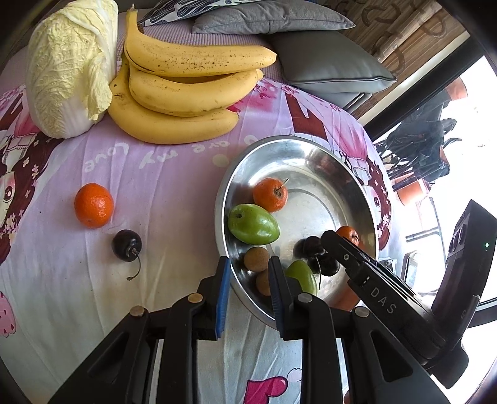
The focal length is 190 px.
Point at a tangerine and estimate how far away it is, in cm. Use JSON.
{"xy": [270, 192], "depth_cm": 18.4}
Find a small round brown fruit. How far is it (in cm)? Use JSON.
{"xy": [256, 258], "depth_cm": 17.0}
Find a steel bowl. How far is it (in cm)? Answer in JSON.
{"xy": [326, 198], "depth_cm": 25.1}
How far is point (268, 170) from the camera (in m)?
0.22
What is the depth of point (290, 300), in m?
0.08
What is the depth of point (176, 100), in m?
0.15
